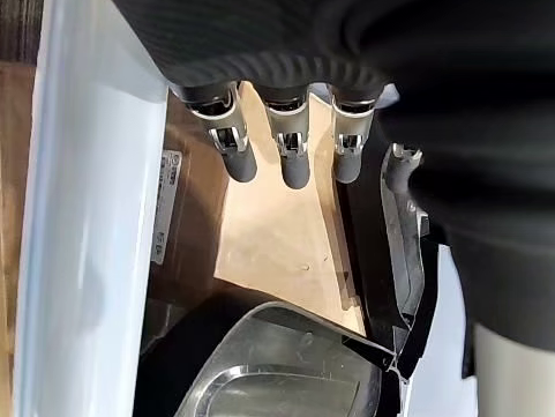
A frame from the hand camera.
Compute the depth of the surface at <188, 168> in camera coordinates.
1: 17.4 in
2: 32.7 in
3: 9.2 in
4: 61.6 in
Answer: 3
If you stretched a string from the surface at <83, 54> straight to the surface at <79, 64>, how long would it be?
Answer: 0.1 in.
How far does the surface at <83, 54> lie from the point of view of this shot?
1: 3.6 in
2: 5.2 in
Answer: 1
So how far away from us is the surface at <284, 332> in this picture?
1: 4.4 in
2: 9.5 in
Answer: 2
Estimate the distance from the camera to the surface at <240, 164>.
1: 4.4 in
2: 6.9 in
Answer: 2
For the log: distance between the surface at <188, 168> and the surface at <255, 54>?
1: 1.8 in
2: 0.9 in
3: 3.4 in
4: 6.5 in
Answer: 4
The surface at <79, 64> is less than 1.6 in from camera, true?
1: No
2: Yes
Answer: 1
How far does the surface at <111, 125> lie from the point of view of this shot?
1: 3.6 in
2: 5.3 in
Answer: 1
